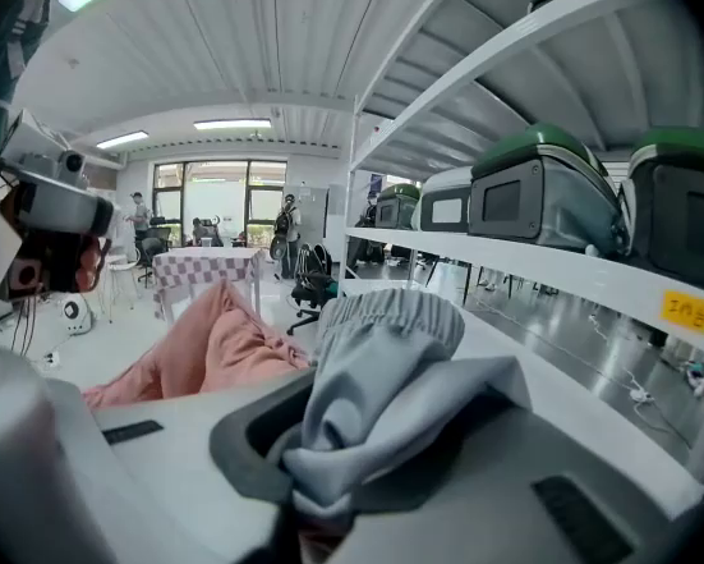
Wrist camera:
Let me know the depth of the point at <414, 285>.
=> It's about 4.5 ft away.
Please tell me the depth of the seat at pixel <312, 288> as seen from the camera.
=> Maybe 5.2 ft.
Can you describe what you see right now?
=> I see grey and pink fabric close in front of me, a white shelf holding bulky green-topped cases on the right, and a bright room with a table, chairs, large windows and a few people in the background.
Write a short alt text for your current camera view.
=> Wide-angle view of a bright workspace with crumpled grey and pink fabric in the foreground beside a white metal shelf.
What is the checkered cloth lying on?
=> The checkered cloth is draped over a table.
